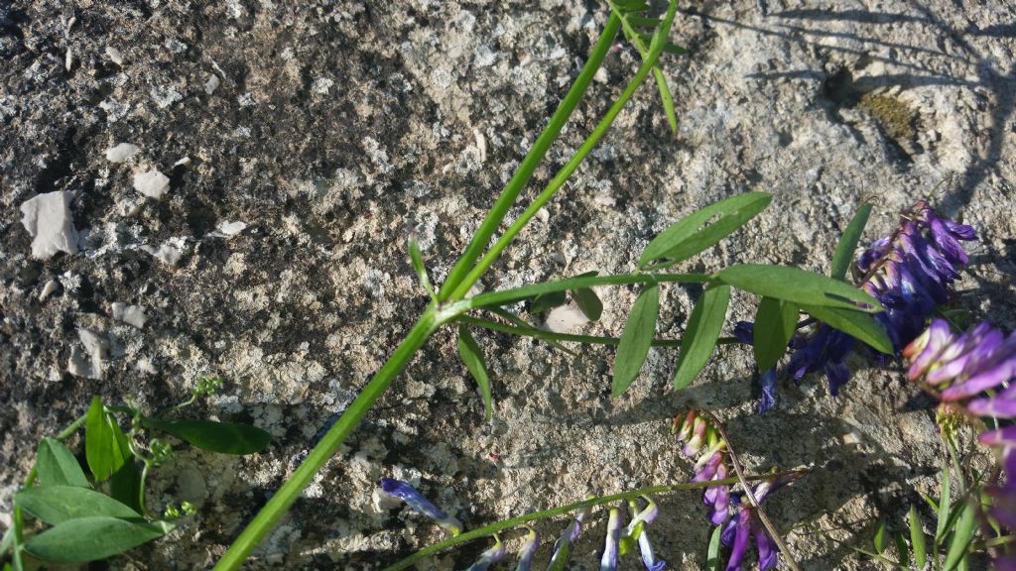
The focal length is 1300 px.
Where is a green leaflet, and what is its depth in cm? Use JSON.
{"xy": [796, 286], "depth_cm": 18.9}
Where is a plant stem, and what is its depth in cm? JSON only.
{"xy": [532, 161], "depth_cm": 19.3}
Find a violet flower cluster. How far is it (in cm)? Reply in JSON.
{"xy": [889, 282], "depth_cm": 21.8}
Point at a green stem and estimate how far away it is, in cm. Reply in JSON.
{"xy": [565, 511], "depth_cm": 19.8}
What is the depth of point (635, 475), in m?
0.209
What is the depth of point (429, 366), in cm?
20.7
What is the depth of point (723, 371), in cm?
22.0
